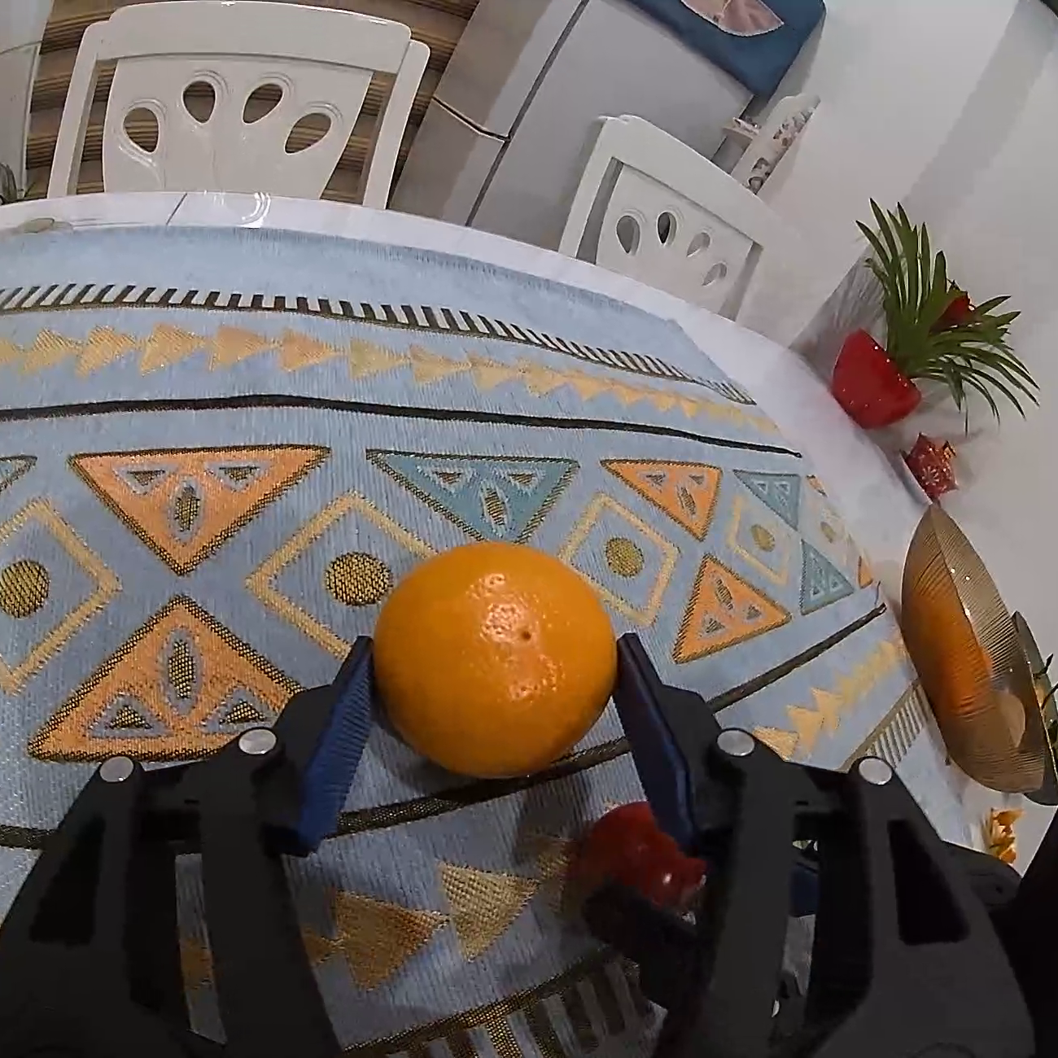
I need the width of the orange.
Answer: 5.4 centimeters
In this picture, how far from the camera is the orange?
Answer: 9.5 centimeters
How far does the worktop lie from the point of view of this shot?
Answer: 14.8 centimeters
